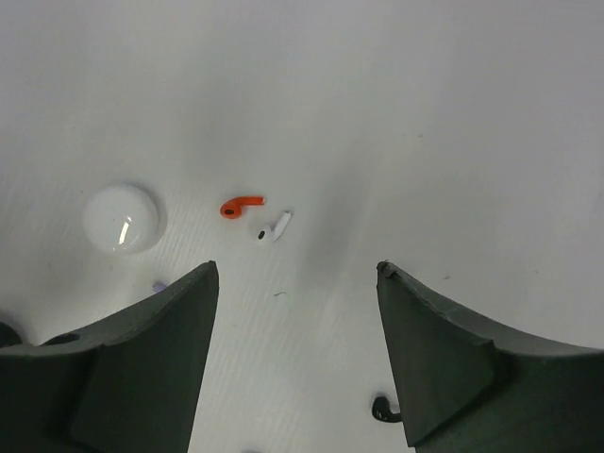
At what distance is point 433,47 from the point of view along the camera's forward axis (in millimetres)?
275

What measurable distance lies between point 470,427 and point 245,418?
23.4 cm

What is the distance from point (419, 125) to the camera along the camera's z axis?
0.902 feet

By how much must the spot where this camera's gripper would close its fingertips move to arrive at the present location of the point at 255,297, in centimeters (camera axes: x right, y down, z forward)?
(-3.2, 3.4, 12.0)

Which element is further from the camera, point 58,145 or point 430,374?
point 58,145

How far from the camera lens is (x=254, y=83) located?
26.8 centimetres

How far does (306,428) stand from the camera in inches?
10.70

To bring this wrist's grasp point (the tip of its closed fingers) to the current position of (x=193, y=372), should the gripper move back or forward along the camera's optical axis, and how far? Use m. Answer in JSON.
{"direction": "back", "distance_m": 0.034}

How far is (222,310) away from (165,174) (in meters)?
0.107

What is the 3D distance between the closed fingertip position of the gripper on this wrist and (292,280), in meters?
0.123

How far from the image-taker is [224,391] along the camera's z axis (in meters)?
0.268

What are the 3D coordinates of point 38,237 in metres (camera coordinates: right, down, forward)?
(-0.188, 0.007, 0.260)

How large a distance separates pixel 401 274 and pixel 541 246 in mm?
214

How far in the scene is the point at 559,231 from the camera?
28.2cm

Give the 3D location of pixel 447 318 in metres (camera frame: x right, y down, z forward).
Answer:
(0.035, 0.022, 0.089)

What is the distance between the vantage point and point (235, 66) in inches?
10.51

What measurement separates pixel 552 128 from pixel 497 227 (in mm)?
88

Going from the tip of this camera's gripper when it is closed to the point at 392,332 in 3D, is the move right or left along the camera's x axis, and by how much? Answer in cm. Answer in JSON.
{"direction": "right", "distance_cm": 3.3}

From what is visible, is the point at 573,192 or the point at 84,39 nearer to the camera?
the point at 84,39

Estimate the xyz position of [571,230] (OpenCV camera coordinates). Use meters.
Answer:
(0.209, 0.002, 0.282)

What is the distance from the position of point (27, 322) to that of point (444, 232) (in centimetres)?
31.0

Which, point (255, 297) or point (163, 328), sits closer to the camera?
point (163, 328)

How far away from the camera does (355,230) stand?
10.74 inches

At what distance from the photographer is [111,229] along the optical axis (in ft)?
0.806

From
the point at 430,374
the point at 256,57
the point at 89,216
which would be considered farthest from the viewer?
the point at 256,57

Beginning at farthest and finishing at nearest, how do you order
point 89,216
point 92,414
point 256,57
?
1. point 256,57
2. point 89,216
3. point 92,414

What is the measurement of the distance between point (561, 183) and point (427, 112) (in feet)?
0.389
